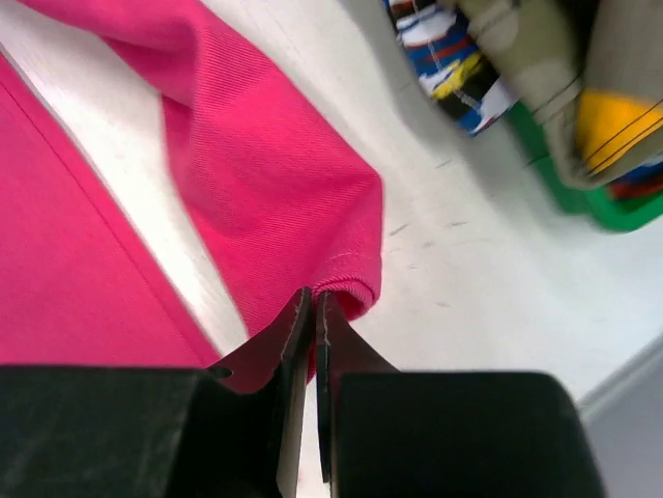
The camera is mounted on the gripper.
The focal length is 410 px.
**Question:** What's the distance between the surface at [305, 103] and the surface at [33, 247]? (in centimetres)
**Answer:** It comes to 20.7 centimetres.

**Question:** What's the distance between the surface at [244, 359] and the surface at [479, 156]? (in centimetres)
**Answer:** It comes to 26.7 centimetres.

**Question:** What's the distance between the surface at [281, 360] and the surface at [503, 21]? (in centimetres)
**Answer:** It comes to 20.5 centimetres.

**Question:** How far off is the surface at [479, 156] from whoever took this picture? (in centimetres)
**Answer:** The depth is 29.8 centimetres.

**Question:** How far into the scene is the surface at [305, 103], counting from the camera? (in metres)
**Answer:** It's about 0.255 metres away.

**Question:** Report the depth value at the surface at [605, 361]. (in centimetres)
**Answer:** That's 30.7 centimetres.

